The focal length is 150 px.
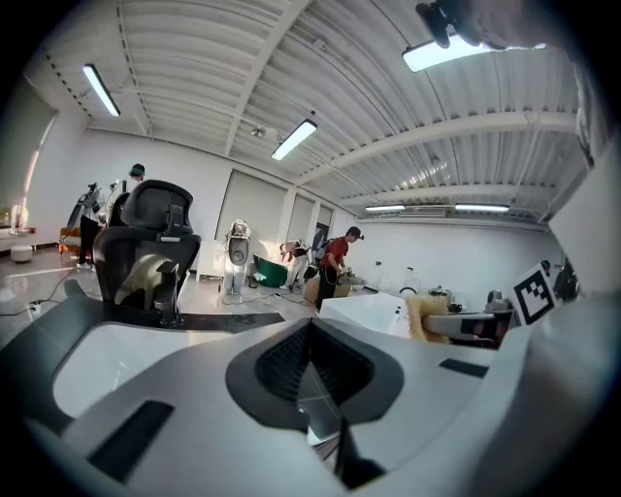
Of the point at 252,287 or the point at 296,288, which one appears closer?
the point at 252,287

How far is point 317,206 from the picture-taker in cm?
459.7

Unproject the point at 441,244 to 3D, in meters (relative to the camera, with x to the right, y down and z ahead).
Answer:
(3.675, -0.067, 3.331)

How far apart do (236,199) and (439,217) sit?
5.36m

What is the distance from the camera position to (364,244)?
5245 millimetres

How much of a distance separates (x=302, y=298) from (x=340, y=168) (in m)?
2.81

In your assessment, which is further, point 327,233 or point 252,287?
point 327,233

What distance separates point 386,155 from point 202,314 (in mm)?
3107

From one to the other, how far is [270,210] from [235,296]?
2409mm

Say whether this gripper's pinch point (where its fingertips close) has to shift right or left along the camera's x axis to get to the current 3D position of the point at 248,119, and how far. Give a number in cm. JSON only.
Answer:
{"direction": "left", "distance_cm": 94.0}

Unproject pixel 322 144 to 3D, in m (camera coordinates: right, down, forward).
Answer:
(0.217, -1.859, 2.336)

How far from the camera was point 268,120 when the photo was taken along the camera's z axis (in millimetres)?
1901

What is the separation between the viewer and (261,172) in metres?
3.44

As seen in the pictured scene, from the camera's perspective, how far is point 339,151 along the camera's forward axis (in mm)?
2481

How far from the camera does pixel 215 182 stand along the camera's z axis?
2.84 metres

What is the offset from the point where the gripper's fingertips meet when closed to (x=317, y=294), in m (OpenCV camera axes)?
(0.121, 0.818, 2.461)

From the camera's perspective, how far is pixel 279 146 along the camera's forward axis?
2109 mm

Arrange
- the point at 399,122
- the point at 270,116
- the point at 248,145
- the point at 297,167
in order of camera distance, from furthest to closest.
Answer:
the point at 297,167 > the point at 248,145 > the point at 270,116 > the point at 399,122

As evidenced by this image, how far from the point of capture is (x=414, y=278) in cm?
376.1

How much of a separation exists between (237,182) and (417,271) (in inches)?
216.54

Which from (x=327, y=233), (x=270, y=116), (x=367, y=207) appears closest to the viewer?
(x=270, y=116)

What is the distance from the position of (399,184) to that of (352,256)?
10.387 feet

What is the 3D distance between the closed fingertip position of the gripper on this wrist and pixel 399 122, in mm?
2490

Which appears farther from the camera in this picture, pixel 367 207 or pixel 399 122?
pixel 367 207

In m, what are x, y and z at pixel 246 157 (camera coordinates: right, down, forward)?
(-1.534, -2.143, 3.053)

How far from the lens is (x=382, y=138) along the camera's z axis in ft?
6.07

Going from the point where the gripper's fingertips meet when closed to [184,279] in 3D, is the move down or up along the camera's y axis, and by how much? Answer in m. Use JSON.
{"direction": "down", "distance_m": 0.127}
